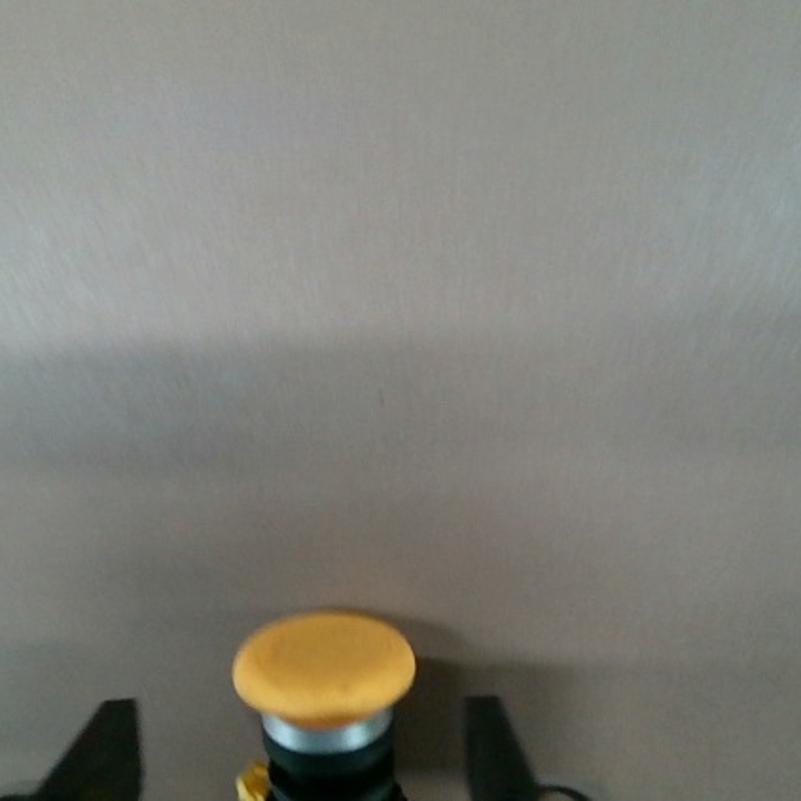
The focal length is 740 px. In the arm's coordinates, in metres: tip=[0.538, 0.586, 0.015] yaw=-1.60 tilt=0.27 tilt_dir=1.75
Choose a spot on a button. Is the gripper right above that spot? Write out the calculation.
Button: at (322, 669)
Spot straight below the gripper: (302, 724)
Gap right in the picture ≈ 0.007 m
Gap up in the picture ≈ 0.017 m
Picture right, in the arm's axes = (cos(yaw), sin(yaw)) = (cos(-1.60), sin(-1.60)) = (-0.029, -1.000)
Picture up, in the arm's axes = (-sin(yaw), cos(yaw)) = (1.000, -0.029)
Move = gap right × picture right + gap up × picture up = 0.007 × (-0.029, -1.000) + 0.017 × (1.000, -0.029) = (0.017, -0.007) m
New position = tip + move = (0.538, 0.586) + (0.017, -0.007) = (0.555, 0.579) m
Distance to move = √(0.017² + (-0.007)²) = 0.018 m
Lined up (within 0.02 m)? 0.018 < 0.02, so yes
